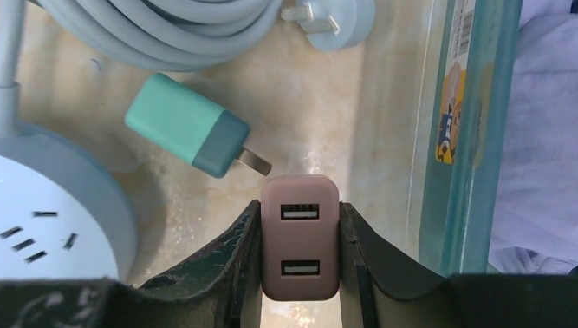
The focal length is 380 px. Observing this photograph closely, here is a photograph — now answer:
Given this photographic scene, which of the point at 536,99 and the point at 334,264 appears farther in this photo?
the point at 536,99

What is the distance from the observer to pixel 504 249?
19.2 centimetres

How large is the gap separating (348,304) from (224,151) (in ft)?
0.268

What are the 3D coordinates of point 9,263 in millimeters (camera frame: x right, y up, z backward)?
(-104, -37, -147)

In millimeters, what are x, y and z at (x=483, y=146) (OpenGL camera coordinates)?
(66, 6, -122)

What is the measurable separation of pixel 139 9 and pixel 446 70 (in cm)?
13.9

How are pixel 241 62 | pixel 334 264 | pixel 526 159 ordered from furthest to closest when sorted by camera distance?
pixel 241 62
pixel 526 159
pixel 334 264

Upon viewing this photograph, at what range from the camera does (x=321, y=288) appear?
0.120 meters

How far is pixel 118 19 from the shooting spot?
0.124m

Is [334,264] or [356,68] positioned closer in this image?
[334,264]

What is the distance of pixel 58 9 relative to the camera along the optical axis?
12.5 centimetres

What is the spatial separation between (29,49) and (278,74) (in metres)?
0.117

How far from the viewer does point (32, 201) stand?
13.8 centimetres

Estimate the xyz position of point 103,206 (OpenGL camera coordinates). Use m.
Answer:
(-0.072, -0.016, -0.151)

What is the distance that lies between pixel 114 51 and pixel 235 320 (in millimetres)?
108

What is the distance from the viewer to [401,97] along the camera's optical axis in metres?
0.201

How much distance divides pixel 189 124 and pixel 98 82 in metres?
0.067

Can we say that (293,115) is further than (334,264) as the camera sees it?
Yes

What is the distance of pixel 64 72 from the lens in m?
0.184

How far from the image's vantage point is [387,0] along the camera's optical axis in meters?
0.196

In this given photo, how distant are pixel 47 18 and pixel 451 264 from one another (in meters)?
0.206

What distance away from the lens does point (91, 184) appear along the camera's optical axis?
150mm

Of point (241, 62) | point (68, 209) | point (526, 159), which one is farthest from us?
point (241, 62)
